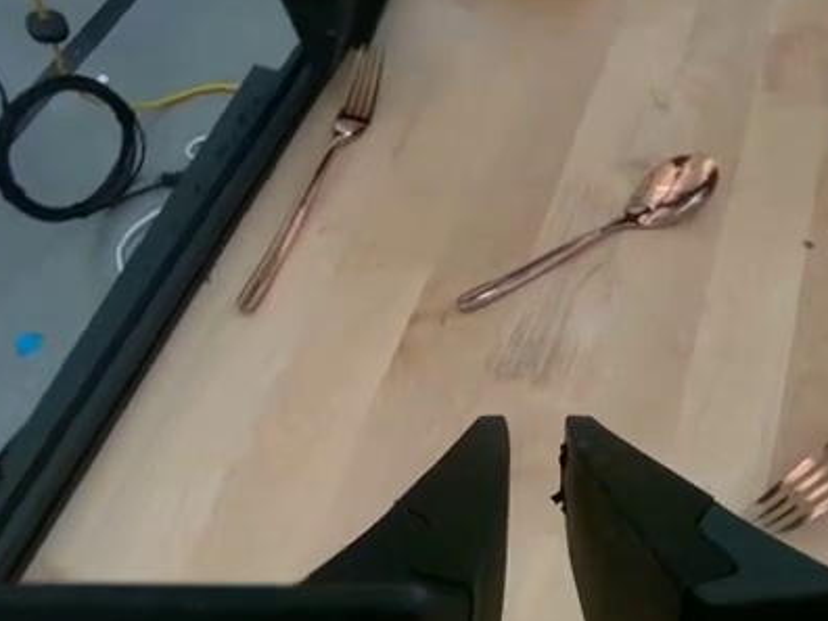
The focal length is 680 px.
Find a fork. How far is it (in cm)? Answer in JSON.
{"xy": [366, 57], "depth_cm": 43.1}
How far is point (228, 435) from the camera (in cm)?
32.3
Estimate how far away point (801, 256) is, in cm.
36.6
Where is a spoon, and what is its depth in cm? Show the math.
Pixel: (674, 189)
Opposite edges: (472, 311), (716, 164)
Size in the image = √((716 - 472)² + (311 - 164)²) = 285 px
Actual size ≈ 16.0 cm
Distance from the camera = focal length × actual size / size in the image = 680 × 16.0 / 285 = 38.2 cm
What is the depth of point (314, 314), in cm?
35.2
